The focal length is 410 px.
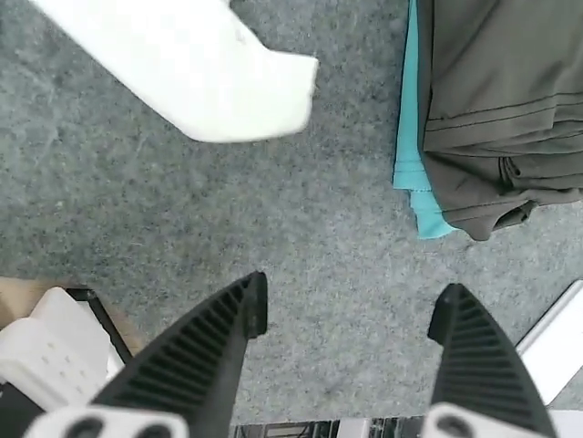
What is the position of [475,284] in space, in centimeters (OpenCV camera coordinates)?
(14.2, 5.2, 33.4)

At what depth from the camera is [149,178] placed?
0.759 feet

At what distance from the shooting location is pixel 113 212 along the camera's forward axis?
22.8 centimetres

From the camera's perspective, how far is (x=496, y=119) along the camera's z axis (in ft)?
0.80

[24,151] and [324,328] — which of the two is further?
[324,328]

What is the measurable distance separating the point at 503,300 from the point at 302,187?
0.690ft

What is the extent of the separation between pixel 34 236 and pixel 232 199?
10.7 centimetres

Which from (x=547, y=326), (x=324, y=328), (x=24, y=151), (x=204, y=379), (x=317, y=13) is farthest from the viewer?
(x=547, y=326)

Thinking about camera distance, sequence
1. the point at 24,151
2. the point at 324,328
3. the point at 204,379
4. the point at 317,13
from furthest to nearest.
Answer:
1. the point at 324,328
2. the point at 317,13
3. the point at 24,151
4. the point at 204,379

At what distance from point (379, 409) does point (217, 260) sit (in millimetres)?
184

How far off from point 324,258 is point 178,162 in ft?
0.38

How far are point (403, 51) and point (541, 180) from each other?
0.399ft

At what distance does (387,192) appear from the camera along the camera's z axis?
0.942 ft

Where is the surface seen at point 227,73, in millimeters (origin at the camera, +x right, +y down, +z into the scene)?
(-39, -79, 223)

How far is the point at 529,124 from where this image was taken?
0.25 metres

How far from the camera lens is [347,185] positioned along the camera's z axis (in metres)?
0.28

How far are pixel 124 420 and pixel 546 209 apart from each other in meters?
0.36

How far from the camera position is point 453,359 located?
0.307 feet

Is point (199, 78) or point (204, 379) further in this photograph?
point (199, 78)

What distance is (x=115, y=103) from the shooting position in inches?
8.59

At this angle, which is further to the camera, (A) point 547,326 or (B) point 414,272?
(A) point 547,326

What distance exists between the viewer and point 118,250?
0.23 metres

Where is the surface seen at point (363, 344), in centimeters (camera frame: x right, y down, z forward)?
(4.8, 9.4, 30.9)
